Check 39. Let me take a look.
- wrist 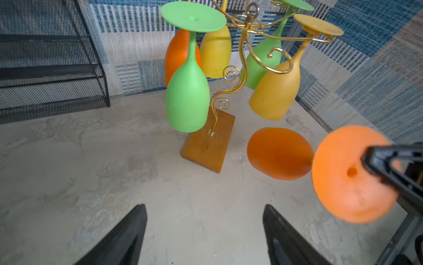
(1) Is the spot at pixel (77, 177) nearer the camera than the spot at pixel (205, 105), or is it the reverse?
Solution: the spot at pixel (205, 105)
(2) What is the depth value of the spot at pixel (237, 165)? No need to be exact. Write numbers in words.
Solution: eighteen inches
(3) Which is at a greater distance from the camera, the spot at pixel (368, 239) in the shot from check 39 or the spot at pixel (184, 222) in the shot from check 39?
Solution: the spot at pixel (368, 239) in the shot from check 39
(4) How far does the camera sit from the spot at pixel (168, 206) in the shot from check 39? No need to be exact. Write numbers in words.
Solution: fourteen inches
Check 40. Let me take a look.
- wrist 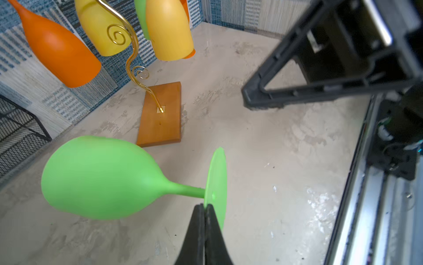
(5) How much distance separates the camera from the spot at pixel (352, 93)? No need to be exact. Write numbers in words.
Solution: three inches
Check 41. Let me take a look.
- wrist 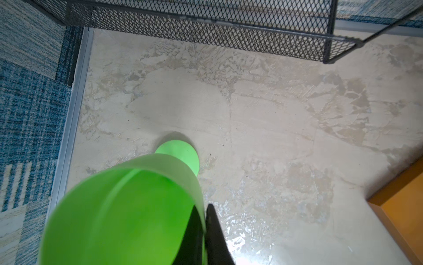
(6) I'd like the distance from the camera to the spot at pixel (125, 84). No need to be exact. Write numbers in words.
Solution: ten inches
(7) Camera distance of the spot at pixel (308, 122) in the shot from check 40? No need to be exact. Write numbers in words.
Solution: fifteen inches
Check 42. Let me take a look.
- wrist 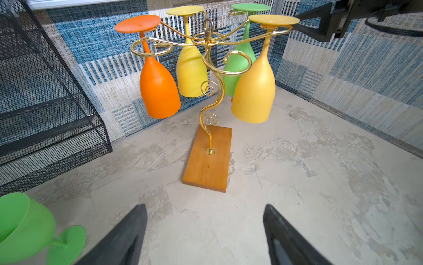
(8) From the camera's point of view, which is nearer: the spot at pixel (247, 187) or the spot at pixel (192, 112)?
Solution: the spot at pixel (247, 187)
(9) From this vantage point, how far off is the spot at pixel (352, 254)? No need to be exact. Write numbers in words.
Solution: twelve inches
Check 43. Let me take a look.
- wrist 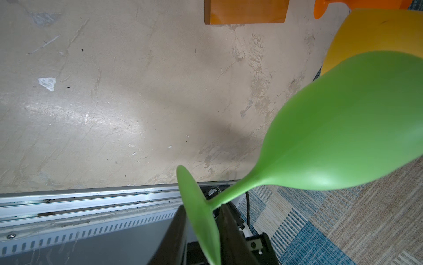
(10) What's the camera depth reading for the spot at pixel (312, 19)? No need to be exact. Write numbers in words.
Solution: seventeen inches
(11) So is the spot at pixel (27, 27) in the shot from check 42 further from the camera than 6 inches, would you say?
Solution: yes
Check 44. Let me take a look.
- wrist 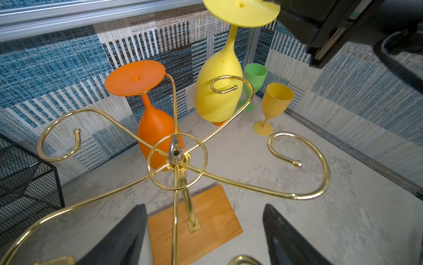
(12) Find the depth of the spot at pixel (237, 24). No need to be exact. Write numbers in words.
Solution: five inches
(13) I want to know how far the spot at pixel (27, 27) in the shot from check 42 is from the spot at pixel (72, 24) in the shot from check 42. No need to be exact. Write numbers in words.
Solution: three inches
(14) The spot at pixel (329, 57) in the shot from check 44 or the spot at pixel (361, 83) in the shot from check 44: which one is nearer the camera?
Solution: the spot at pixel (329, 57) in the shot from check 44
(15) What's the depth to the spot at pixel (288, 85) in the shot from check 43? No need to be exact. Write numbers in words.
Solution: twenty-one inches
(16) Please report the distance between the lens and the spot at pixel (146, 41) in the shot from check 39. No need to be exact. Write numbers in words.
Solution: eighteen inches
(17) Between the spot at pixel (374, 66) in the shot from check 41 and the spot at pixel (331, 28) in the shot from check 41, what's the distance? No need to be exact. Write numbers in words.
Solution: six inches
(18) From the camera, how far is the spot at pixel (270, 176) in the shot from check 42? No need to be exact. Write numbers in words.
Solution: seventeen inches
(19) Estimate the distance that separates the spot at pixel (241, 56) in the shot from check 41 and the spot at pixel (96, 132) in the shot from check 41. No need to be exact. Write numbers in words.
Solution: eleven inches
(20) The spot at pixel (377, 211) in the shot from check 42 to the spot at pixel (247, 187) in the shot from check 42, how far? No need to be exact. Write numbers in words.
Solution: twelve inches
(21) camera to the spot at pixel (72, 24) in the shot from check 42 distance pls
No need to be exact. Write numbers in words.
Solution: thirteen inches
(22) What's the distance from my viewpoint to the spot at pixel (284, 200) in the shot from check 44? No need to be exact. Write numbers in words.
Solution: seventeen inches
